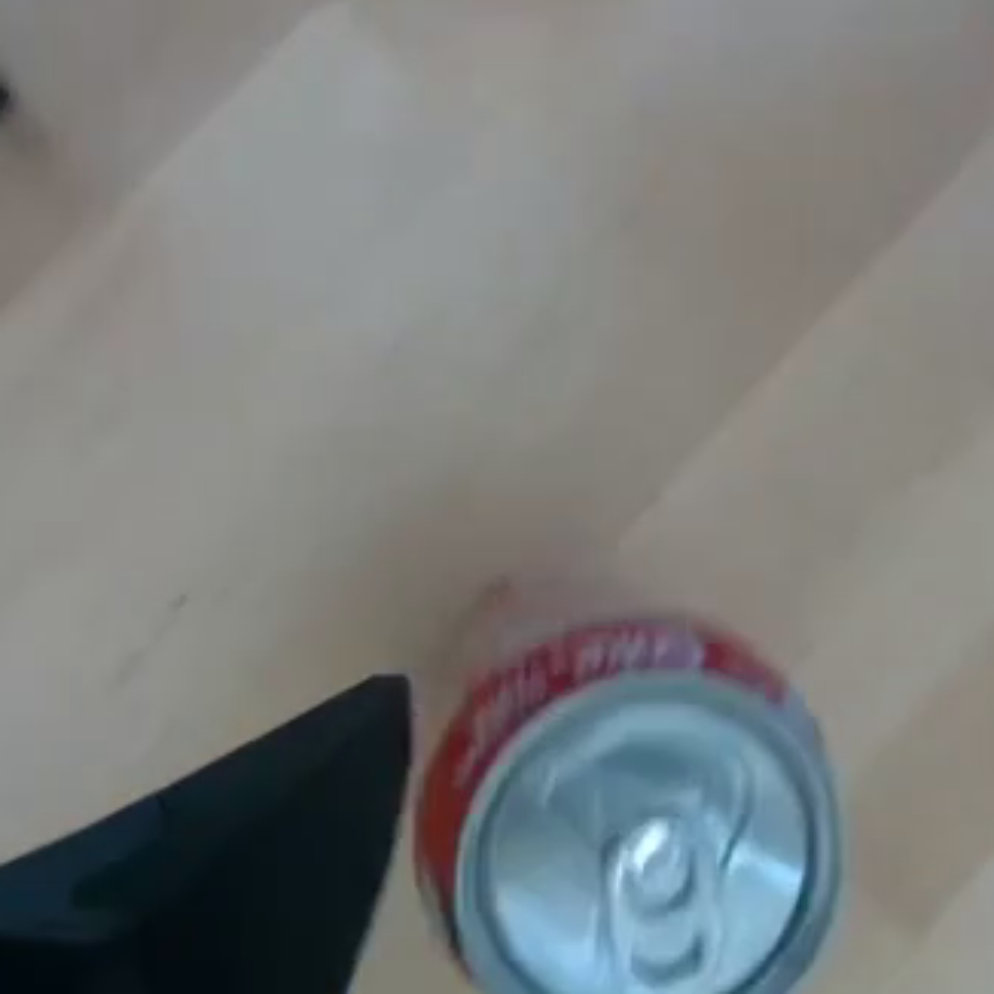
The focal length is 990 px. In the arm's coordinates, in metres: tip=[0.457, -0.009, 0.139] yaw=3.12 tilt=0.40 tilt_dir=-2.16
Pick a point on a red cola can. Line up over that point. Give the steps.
Red cola can: pixel (629, 836)
Where the gripper would land: (651, 676)
Offset right in the picture ≈ -0.003 m
Offset up in the picture ≈ -0.024 m
Picture right, in the arm's axes = (cos(yaw), sin(yaw)) = (cos(3.12), sin(3.12)) = (-1.000, 0.022)
Picture up, in the arm's axes = (-sin(yaw), cos(yaw)) = (-0.022, -1.000)
Move = offset right × picture right + offset up × picture up = -0.003 × (-1.000, 0.022) + (-0.024) × (-0.022, -1.000) = (0.004, 0.024) m
New position = tip + move = (0.457, -0.009) + (0.004, 0.024) = (0.461, 0.015) m
Length of the move = √(0.004² + 0.024²) = 0.024 m
Already lined up (within 0.02 m)? 0.024 ≥ 0.02, so no
